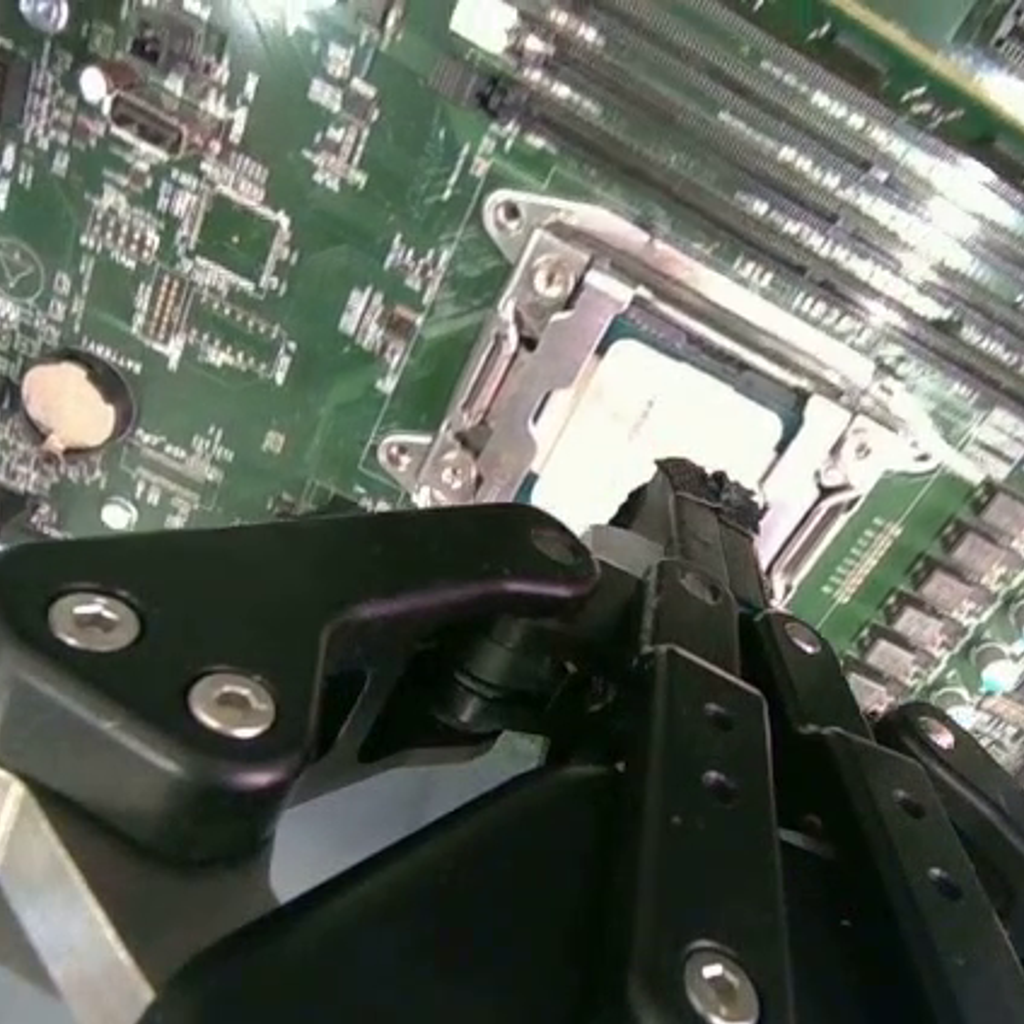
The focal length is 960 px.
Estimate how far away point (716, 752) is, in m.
0.086
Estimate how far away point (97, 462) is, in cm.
21.3
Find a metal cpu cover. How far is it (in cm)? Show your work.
Position in the image: (566, 411)
Endpoints: (479, 341), (855, 505)
Span in pixels = √((855 − 479)² + (505 − 341)²) = 410 px
True span ≈ 8.3 cm
Depth = focal length × true span / span in pixels = 960 × 8.3 / 410 = 19.4 cm
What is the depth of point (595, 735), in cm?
10.0
